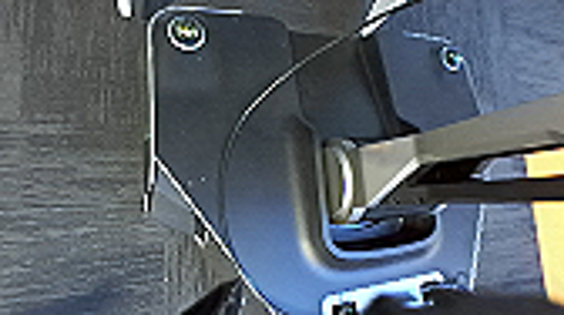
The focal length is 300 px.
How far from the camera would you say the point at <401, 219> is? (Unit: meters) 0.549 meters.
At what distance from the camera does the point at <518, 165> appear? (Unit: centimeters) 108.0 centimeters.
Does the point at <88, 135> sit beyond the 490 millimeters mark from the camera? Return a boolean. True
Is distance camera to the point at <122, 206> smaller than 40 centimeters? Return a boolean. False
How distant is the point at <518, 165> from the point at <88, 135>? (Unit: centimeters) 134.9 centimeters.
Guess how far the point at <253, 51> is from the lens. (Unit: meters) 0.500 meters.
